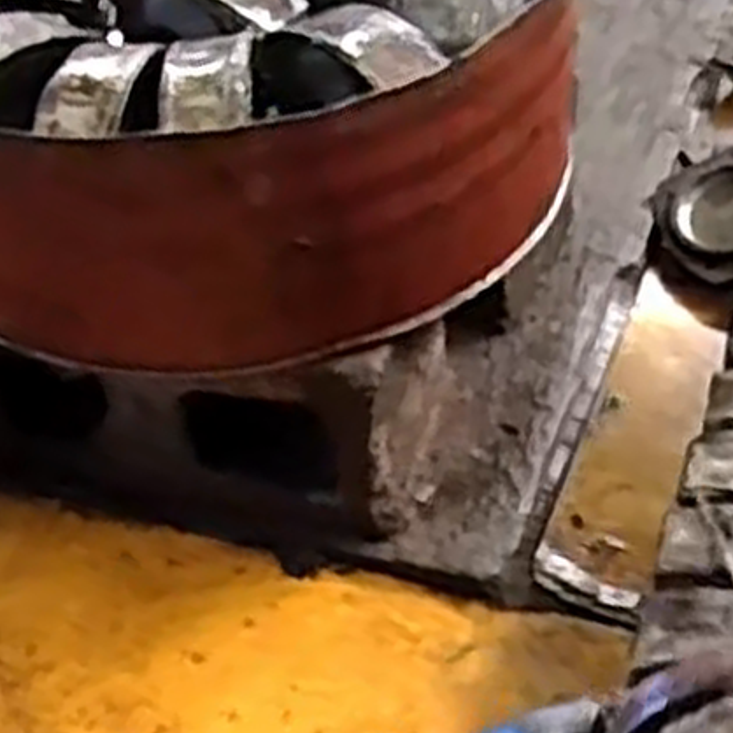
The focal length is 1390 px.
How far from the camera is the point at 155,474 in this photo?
1117 millimetres

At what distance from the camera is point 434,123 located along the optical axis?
910 millimetres

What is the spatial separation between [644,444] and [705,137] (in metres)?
0.454

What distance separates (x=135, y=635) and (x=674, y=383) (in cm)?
51.5

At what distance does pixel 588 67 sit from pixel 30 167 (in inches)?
33.96

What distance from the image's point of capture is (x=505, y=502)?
112.1cm

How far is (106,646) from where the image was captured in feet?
3.524

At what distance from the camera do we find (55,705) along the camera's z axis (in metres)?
1.038

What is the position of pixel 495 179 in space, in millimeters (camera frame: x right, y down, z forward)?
(89, -130, 972)

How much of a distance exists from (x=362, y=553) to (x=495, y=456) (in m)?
0.143

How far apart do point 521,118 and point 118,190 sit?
0.287 m

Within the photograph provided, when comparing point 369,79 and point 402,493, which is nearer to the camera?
point 369,79

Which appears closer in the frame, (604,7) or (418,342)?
(418,342)

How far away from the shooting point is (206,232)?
0.893m

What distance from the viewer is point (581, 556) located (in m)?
1.100

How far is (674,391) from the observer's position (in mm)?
1227

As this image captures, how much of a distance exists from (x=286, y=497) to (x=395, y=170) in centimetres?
30.4

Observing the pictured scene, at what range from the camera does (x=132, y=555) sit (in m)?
1.126

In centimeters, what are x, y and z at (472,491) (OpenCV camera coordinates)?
(8.6, 10.2, 113.1)

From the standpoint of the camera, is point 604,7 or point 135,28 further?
point 604,7

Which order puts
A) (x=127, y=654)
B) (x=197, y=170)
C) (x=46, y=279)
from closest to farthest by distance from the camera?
1. (x=197, y=170)
2. (x=46, y=279)
3. (x=127, y=654)

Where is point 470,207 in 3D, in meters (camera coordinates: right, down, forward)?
(0.072, -0.109, 0.961)

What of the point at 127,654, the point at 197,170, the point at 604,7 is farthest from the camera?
the point at 604,7
